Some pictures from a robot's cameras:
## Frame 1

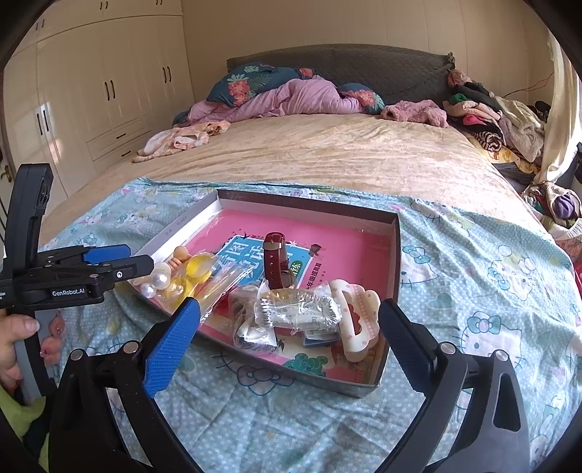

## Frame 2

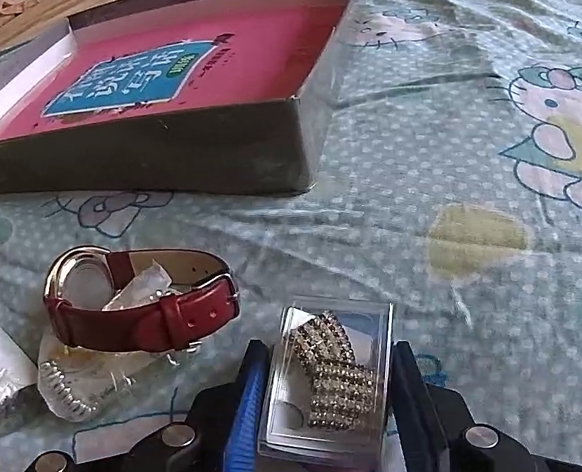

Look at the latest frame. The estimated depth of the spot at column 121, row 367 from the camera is 12.8 centimetres.
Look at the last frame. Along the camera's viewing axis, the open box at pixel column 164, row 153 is 16.6 centimetres out.
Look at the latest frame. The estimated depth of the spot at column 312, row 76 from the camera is 15.0 centimetres.
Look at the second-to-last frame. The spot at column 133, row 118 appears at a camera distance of 167.1 centimetres.
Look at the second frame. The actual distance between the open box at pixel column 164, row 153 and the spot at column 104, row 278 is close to 5.6 centimetres.
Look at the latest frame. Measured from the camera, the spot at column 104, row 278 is 16.1 centimetres away.
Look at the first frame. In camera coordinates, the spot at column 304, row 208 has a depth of 32.7 centimetres.
